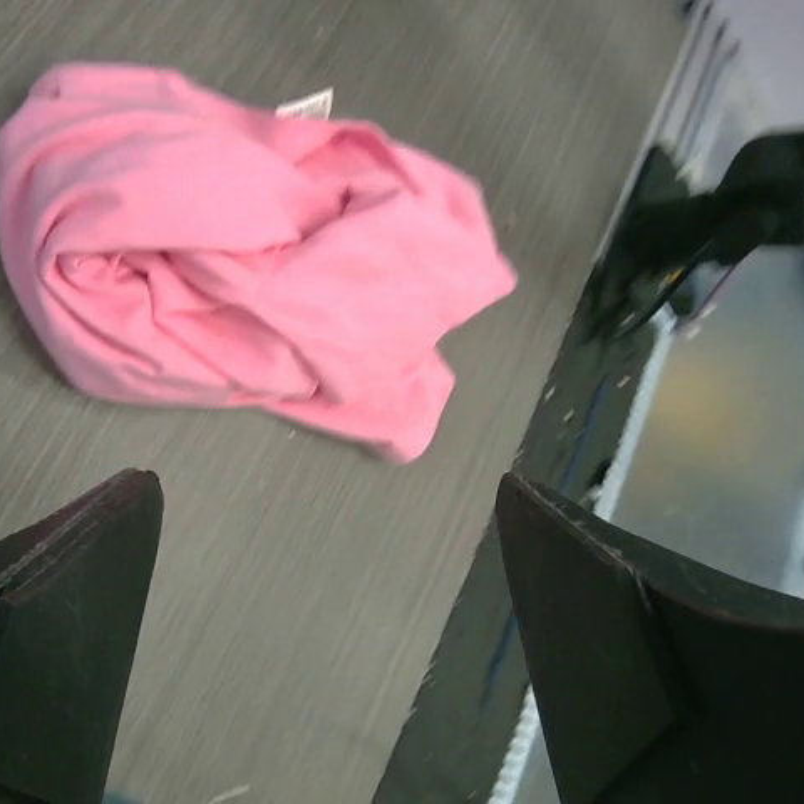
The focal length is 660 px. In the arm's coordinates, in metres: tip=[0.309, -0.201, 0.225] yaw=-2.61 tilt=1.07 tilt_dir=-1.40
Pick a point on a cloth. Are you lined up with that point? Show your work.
Cloth: at (216, 252)
Where the gripper would land if lowered vertically: (102, 472)
Offset right in the picture ≈ 0.028 m
Offset up in the picture ≈ 0.097 m
Picture right, in the arm's axes = (cos(yaw), sin(yaw)) = (cos(-2.61), sin(-2.61)) = (-0.862, -0.507)
Picture up, in the arm's axes = (-sin(yaw), cos(yaw)) = (0.507, -0.862)
Move = offset right * picture right + offset up * picture up = 0.028 * (-0.862, -0.507) + 0.097 * (0.507, -0.862) = (0.025, -0.098) m
Target = tip + move = (0.309, -0.201) + (0.025, -0.098) = (0.334, -0.299) m
Distance to move = sqrt(0.025^2 + (-0.098)^2) = 0.101 m
Lined up (within 0.02 m)? 0.101 >= 0.02, so no
